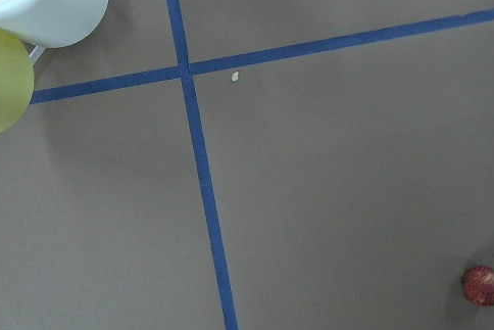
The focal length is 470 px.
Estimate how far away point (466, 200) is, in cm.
39.3
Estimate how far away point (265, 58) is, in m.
0.385
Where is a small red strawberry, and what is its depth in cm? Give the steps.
Location: (484, 285)
Opposite edges: (483, 266), (483, 304)
Size in the image = 304 - 266 = 38 px
Physical size ≈ 2.9 cm
Distance = focal length * physical size / size in the image = 470 * 2.9 / 38 = 35.9 cm
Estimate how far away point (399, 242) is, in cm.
38.9
